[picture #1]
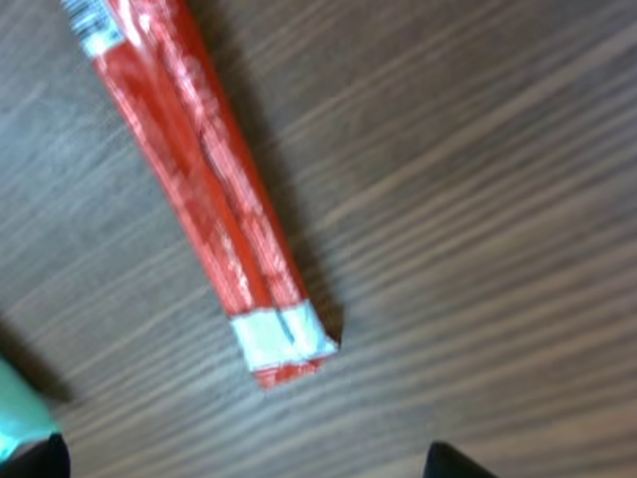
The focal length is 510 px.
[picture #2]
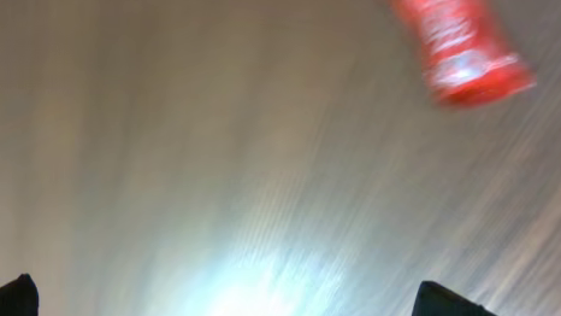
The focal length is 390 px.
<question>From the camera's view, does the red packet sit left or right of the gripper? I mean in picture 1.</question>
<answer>left</answer>
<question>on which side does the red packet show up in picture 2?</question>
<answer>right</answer>
